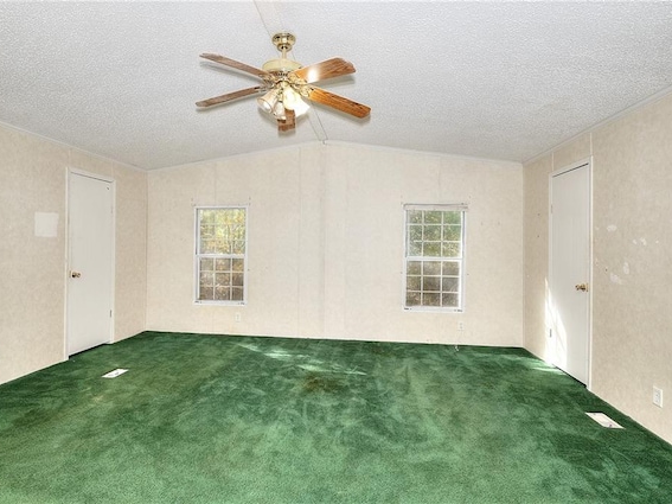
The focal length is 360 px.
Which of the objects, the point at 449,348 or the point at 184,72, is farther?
the point at 449,348

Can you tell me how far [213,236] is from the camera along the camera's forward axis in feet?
17.5

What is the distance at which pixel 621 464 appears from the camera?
224 centimetres

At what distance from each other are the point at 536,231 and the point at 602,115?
1657 mm

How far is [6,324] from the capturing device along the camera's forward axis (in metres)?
3.24

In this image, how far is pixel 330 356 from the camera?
14.0 ft

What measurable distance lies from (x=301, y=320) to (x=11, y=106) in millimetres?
3826

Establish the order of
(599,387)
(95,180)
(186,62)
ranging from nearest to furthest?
(186,62) < (599,387) < (95,180)

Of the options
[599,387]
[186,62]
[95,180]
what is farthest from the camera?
[95,180]

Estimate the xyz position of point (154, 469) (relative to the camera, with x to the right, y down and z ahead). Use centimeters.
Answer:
(-106, 126, 204)

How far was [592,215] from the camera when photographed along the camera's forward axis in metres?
3.40

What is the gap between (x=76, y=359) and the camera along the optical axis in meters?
3.92

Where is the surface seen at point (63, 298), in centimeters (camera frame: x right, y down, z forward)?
(-306, 52, 389)

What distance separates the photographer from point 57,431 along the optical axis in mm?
2416

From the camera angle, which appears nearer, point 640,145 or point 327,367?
point 640,145

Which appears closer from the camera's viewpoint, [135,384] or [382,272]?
[135,384]

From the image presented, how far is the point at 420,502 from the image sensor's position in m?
1.85

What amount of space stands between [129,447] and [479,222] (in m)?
4.53

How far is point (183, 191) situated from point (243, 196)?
96cm

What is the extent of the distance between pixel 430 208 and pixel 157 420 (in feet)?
13.1

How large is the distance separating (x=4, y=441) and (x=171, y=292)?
10.3 feet

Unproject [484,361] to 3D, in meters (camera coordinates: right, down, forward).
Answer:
(1.72, 1.27, 4.21)

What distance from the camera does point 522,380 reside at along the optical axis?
362 centimetres
